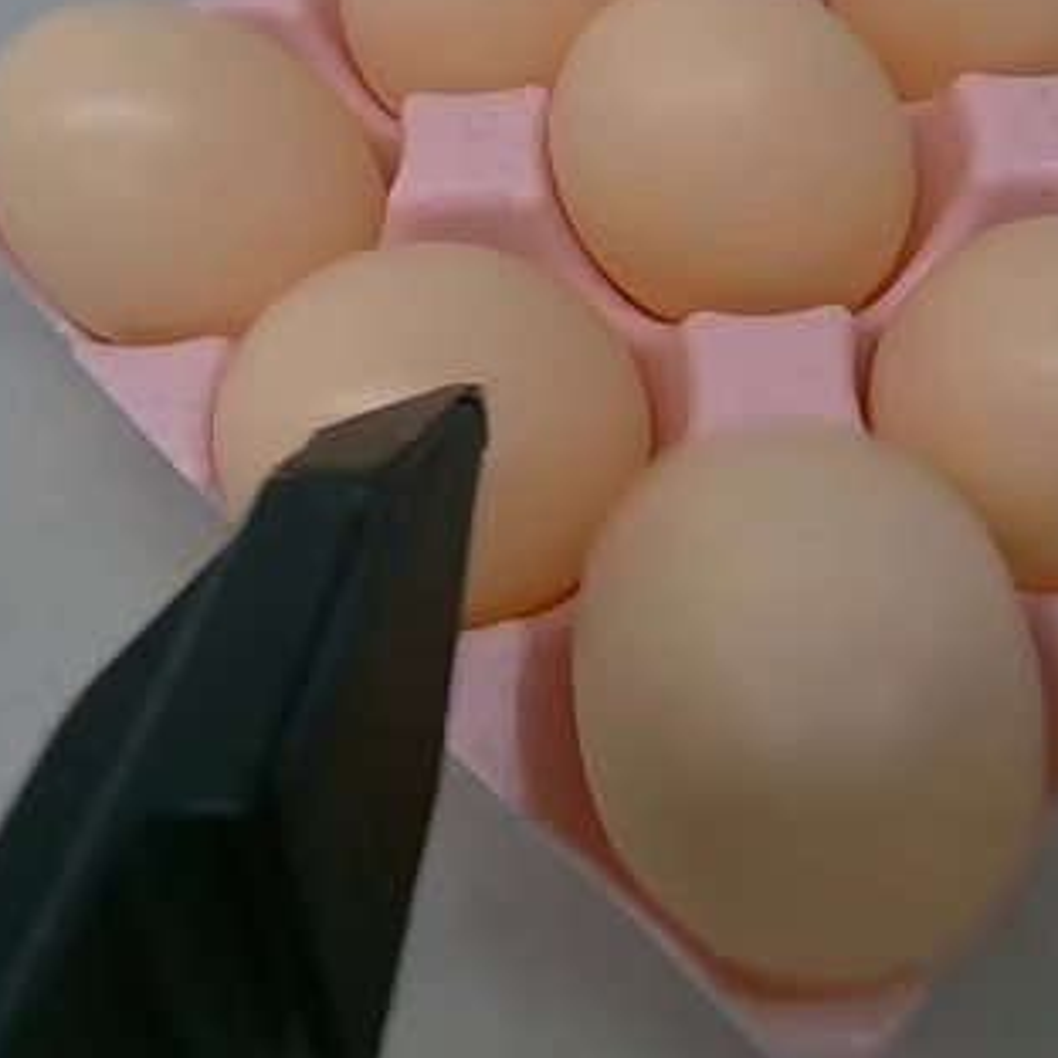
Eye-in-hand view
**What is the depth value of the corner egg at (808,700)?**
~3.8in

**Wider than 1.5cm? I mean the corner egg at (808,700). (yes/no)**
Yes

